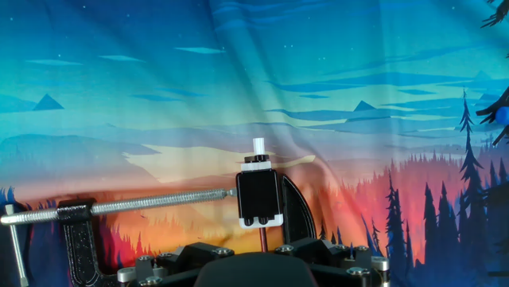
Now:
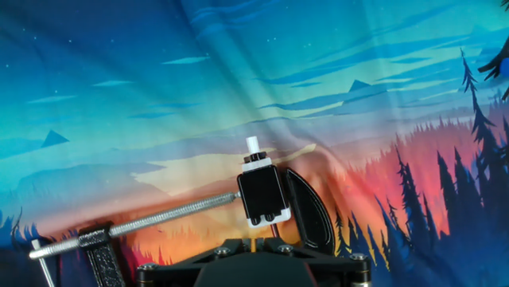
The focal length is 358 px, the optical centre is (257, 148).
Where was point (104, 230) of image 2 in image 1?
[86, 207]
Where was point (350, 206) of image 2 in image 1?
[337, 222]
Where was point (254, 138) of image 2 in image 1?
[261, 139]
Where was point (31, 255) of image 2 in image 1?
[2, 220]
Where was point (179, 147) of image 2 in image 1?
[178, 135]
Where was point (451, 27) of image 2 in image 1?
[459, 68]
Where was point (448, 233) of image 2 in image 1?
[423, 263]
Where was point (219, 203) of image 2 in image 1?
[210, 198]
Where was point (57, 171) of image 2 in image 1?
[45, 138]
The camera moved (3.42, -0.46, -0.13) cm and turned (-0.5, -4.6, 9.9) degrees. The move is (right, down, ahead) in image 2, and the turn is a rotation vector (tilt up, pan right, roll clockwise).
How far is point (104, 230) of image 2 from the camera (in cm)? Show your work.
In image 1: (86, 207)
Lens distortion: small
Corrected for the turn = (86, 207) rotated by (0.5, 4.6, -9.9) degrees = (132, 227)
Disparity in x = 132 − 104 = 28 px
Pixels from centre = 132 − 257 = -125 px
Depth = (focal length × move right − pixels from centre × move ahead) / disparity = (358 × 3.42 − (-125) × (-0.13)) / 28 = (1224.36 − 16.25) / 28 = 1208.11 / 28 = 43.1 cm
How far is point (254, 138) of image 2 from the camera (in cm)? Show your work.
In image 1: (261, 139)
Lens distortion: small
Corrected for the turn = (261, 139) rotated by (0.5, 4.6, -9.9) degrees = (288, 133)
Disparity in x = 288 − 254 = 34 px
Pixels from centre = 288 − 257 = 31 px
Depth = (focal length × move right − pixels from centre × move ahead) / disparity = (358 × 3.42 − 31 × (-0.13)) / 34 = (1224.36 − (-4.03)) / 34 = 1228.39 / 34 = 36.1 cm
